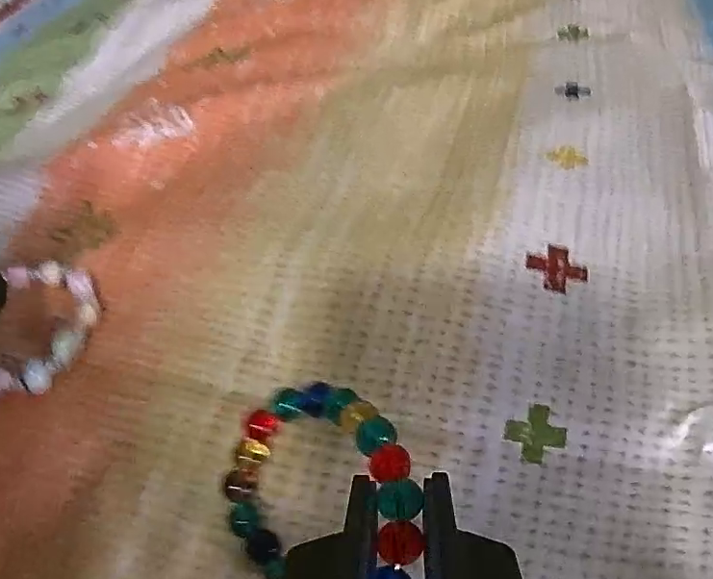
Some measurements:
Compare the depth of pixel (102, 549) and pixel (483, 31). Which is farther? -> Pixel (483, 31), it's more distant.
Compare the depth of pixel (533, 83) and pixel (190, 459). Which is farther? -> Pixel (533, 83), it's more distant.
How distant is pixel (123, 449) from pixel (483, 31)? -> Around 0.264 m, point to point.
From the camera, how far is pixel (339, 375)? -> I'd say 0.166 m.
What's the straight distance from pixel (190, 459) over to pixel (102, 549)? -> Roughly 0.038 m.
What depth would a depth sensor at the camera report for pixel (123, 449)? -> Close to 0.164 m.
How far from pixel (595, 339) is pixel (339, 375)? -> Around 0.074 m, point to point.
